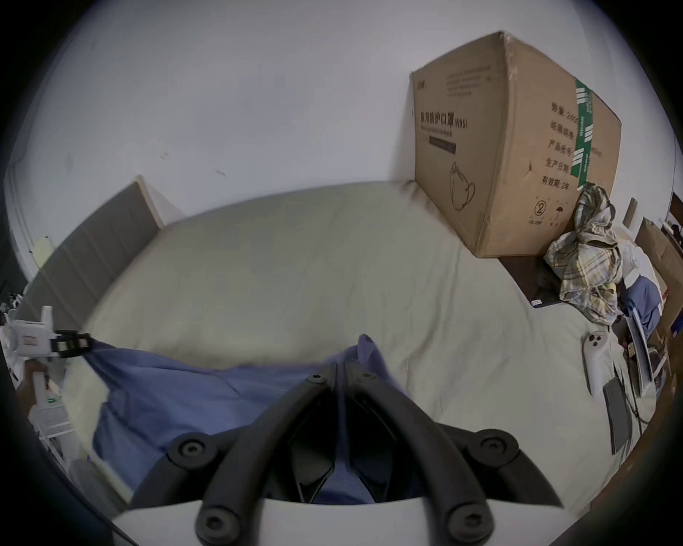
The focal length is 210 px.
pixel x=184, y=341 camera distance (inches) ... 13.0
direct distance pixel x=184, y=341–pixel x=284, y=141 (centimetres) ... 83.9
